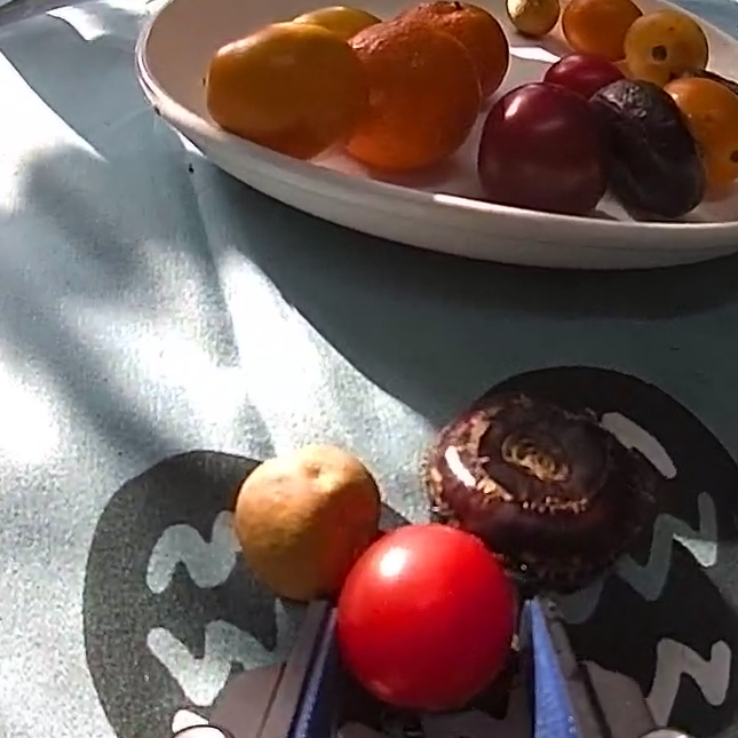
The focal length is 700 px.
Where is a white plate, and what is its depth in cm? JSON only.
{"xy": [438, 213], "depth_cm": 15.1}
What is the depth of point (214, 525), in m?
0.14
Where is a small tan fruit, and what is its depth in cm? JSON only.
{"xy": [304, 512], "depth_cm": 11.9}
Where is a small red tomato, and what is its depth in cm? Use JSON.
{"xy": [426, 620], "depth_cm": 10.7}
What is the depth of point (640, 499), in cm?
13.3
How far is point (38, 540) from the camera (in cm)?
12.9
